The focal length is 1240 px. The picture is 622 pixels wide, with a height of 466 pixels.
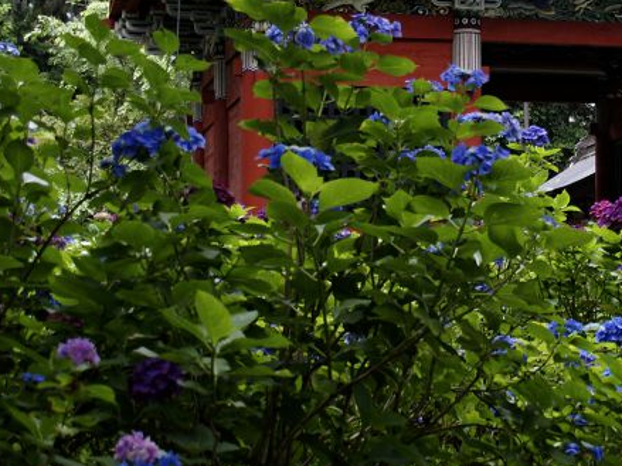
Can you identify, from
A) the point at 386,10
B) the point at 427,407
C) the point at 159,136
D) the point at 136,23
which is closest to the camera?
the point at 159,136

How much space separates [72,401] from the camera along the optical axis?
2270 mm

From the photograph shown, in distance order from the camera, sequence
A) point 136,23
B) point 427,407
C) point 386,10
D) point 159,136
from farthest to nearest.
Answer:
point 136,23, point 386,10, point 427,407, point 159,136

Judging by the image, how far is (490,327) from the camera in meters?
2.69

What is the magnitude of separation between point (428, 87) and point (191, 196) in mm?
555

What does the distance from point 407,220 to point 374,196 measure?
36cm

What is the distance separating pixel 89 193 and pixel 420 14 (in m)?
8.53

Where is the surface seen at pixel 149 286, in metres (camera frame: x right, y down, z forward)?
(-0.30, 0.10, 2.42)

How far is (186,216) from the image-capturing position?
2.44 m

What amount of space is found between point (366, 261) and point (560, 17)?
29.0ft

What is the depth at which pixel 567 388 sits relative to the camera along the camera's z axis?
2757 millimetres

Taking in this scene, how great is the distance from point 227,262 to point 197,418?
12.2 inches

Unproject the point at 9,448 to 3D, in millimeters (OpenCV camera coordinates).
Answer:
(-505, 359, 2229)

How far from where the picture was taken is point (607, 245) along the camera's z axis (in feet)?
16.8

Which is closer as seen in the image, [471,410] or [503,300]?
[503,300]

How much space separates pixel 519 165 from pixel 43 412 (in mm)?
989

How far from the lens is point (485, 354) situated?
8.54ft

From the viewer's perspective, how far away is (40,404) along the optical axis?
7.80 feet

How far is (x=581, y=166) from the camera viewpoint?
20.7 m

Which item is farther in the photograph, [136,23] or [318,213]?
[136,23]

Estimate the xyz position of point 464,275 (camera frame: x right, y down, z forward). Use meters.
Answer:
(0.30, 0.08, 2.45)

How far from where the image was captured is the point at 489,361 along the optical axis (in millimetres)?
2903

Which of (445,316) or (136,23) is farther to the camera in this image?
(136,23)
